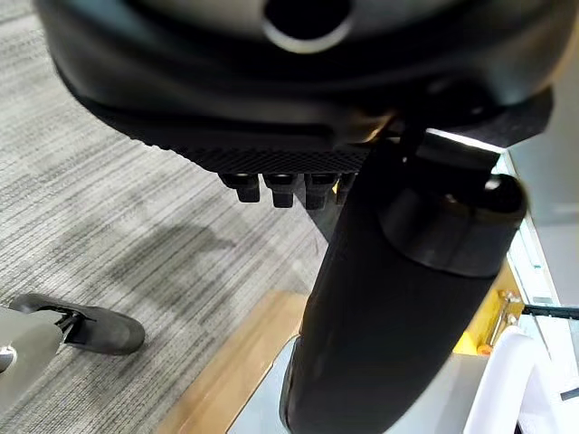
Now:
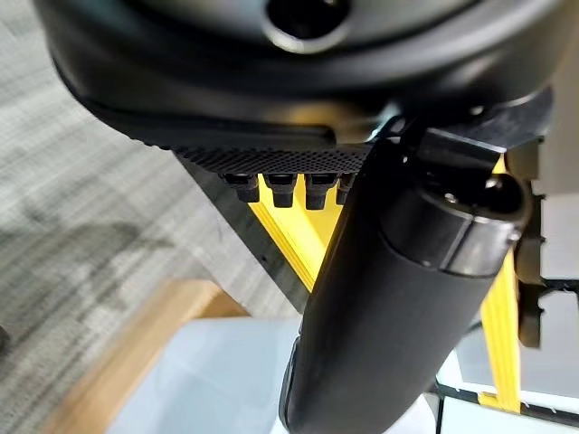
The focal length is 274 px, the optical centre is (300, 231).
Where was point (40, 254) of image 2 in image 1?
[175, 263]
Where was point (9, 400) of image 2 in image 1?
[143, 391]
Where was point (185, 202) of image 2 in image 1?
[287, 217]
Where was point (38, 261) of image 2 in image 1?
[173, 269]
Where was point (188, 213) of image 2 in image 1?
[290, 229]
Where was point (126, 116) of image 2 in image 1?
on the gripper
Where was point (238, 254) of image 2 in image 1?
hidden
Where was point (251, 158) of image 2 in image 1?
on the gripper
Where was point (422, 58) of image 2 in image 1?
moved
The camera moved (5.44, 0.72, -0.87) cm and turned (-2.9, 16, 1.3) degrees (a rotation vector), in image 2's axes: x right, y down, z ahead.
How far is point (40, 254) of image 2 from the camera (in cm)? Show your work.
In image 1: (175, 263)
Lens distortion: small
Corrected for the turn = (175, 263) rotated by (2.9, -16, -1.3) degrees = (68, 258)
Parallax in x = 68 - 40 = 28 px
Pixels from centre = 68 - 300 = -232 px
Depth = (focal length · move right - pixels from centre · move ahead) / parallax = (274 · 5.44 - (-232) · (-0.87)) / 28 = (1490.56 - 201.84) / 28 = 1288.72 / 28 = 46.0 cm
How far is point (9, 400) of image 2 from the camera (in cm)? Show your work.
In image 1: (143, 391)
Lens distortion: too large to triangulate
Depth by eye ≈ 42.6 cm
